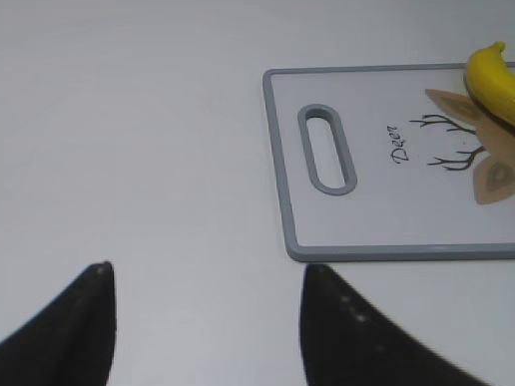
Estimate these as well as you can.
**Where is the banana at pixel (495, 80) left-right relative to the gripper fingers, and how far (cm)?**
Relative to the jaws, the side-to-side position of the banana at pixel (495, 80) is 26.9 cm right.

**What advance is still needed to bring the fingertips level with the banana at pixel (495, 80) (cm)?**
Along the tool axis, the banana at pixel (495, 80) sits beyond the tool tip by 35.5 cm.

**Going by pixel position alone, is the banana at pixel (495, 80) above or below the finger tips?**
The banana at pixel (495, 80) appears above the finger tips in the image.

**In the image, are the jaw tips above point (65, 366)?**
Yes.

